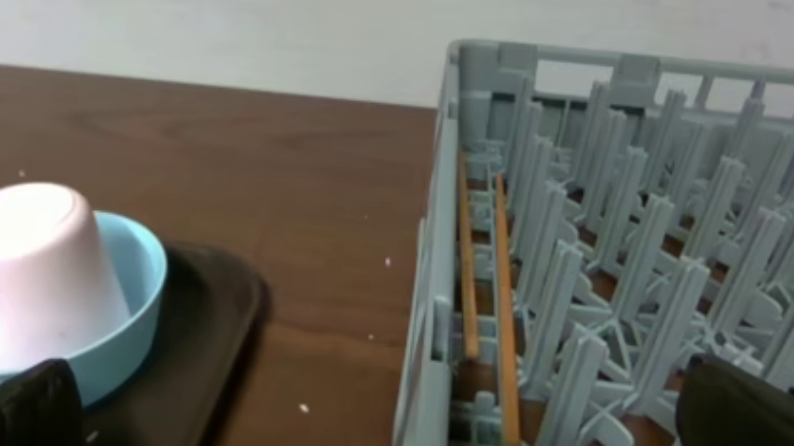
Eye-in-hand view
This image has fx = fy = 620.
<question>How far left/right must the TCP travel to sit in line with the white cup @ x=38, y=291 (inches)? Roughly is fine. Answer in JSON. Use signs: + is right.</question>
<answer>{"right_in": -5}</answer>
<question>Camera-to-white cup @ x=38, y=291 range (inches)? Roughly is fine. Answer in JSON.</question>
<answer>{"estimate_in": 10}</answer>
